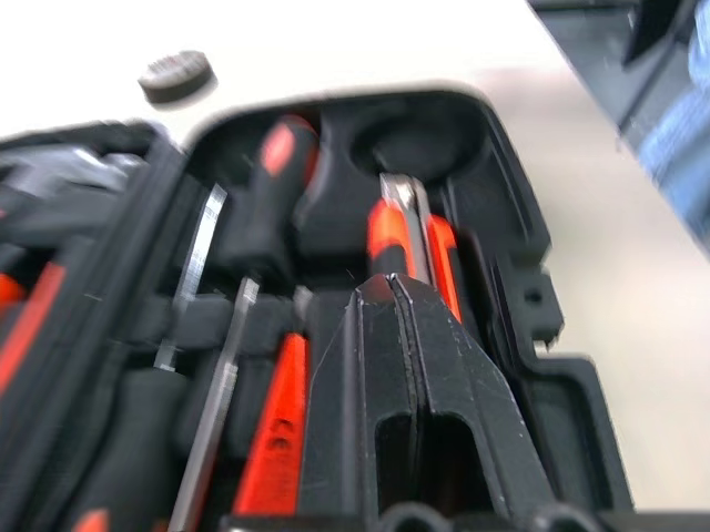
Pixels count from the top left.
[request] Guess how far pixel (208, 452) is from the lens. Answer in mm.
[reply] about 112 mm
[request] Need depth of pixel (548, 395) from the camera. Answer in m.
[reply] about 0.106 m
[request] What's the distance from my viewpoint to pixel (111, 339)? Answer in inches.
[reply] about 5.2 in
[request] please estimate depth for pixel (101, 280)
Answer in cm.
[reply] about 14.6 cm
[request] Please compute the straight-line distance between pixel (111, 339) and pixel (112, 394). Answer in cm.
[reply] about 1.7 cm
